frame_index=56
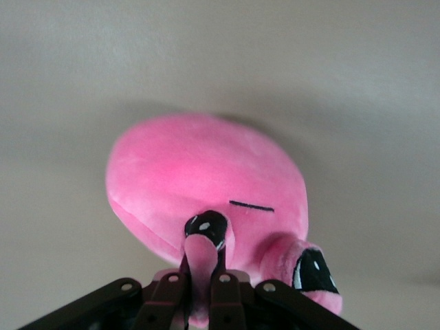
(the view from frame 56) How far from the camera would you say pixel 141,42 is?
~290 mm
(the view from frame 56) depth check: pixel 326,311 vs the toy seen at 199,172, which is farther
the toy seen at 199,172
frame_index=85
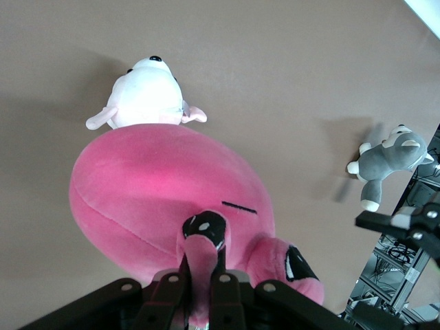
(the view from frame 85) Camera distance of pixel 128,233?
~170 mm
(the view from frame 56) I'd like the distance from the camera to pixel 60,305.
~413 mm
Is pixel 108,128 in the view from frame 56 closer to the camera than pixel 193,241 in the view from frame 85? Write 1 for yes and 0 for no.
0
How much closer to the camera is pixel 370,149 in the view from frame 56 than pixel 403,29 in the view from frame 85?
407 mm
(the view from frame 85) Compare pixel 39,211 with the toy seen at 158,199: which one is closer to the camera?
the toy seen at 158,199
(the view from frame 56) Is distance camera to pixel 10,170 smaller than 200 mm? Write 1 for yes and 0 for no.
0
